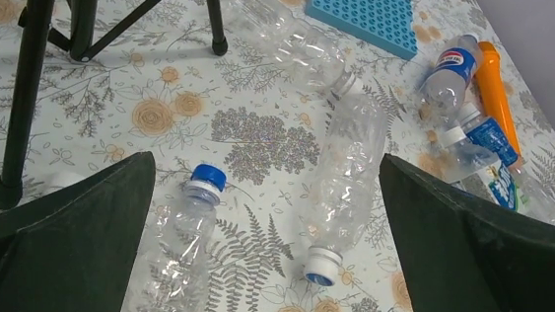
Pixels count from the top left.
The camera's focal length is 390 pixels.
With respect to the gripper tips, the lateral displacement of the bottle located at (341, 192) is 7 cm right.
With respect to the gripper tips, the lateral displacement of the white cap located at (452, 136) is 24 cm right.
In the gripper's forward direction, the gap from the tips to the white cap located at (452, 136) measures 22 cm.
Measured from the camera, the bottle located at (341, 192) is 40 cm away.
